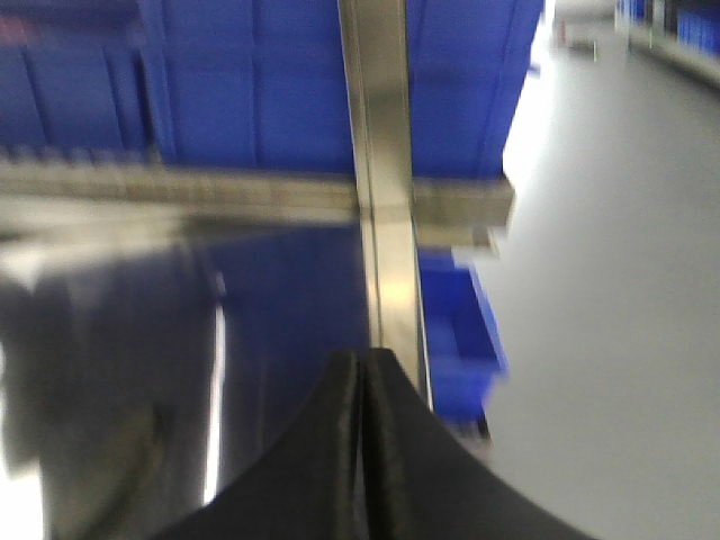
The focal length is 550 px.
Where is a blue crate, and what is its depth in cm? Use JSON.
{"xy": [69, 98], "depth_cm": 71.2}
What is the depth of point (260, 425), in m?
0.400
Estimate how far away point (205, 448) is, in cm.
38.7
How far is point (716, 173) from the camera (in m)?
2.501
